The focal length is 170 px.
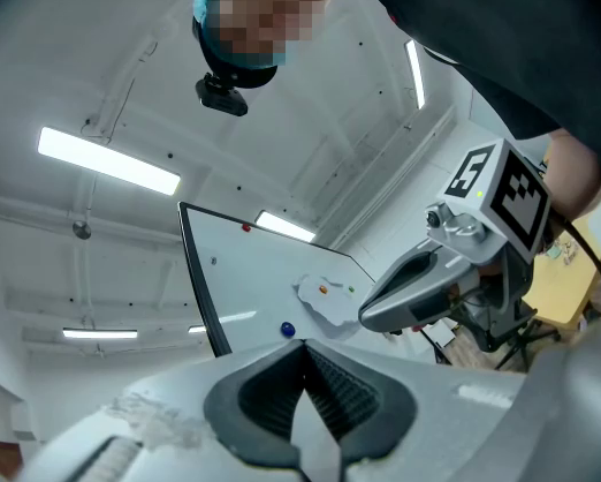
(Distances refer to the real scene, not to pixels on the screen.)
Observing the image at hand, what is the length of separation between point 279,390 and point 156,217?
9.373ft

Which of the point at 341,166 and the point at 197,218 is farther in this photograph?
the point at 341,166

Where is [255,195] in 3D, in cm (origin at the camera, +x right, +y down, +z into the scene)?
(-78.7, -79.6, 292.6)

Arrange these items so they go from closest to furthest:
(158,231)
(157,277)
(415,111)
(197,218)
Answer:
1. (197,218)
2. (158,231)
3. (157,277)
4. (415,111)

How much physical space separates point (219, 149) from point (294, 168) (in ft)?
4.46

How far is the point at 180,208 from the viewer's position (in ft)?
1.27

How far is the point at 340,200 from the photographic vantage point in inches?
155.24

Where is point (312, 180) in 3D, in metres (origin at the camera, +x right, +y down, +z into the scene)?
(0.248, -1.239, 3.460)

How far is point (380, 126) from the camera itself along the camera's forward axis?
3340mm

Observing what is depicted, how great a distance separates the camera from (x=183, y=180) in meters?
2.05

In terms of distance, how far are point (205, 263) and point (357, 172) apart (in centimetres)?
424.2

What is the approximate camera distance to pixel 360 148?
3502 mm

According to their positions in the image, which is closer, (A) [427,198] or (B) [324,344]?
(B) [324,344]

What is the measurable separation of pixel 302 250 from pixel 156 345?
484.9 cm

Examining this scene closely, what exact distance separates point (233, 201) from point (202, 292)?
109.48 inches

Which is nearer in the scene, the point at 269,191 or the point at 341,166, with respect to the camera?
the point at 269,191

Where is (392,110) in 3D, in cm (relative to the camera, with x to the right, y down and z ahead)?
(202.5, -292.1, 312.4)

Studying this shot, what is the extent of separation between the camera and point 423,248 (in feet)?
0.51

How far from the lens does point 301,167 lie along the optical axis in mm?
3106

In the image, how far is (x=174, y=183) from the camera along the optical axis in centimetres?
128.6

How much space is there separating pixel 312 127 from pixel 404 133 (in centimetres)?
233.3

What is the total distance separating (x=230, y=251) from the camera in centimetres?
39.0

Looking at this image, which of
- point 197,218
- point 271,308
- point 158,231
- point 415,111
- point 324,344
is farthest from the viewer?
point 415,111
